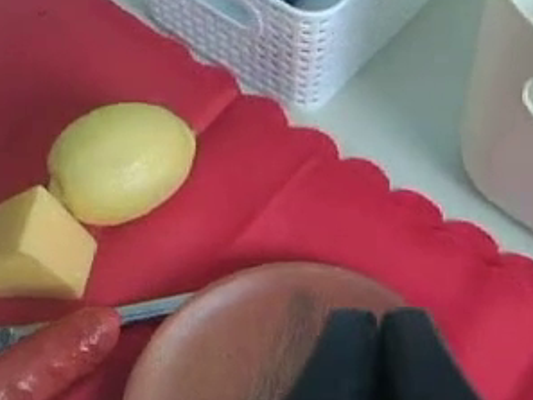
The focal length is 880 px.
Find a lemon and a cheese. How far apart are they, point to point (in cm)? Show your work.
Lemon: at (119, 162), depth ≈ 42.0 cm
Cheese: at (24, 248), depth ≈ 39.3 cm
Difference across the image ≈ 5.0 cm
Depth difference = 42.0 - 39.3 = 2.7 cm
Straight-line distance = √(difference across the image² + depth difference²) = √(5.0² + 2.7²) = 5.7 cm
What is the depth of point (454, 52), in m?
0.551
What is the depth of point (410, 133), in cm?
51.0
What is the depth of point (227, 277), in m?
0.423
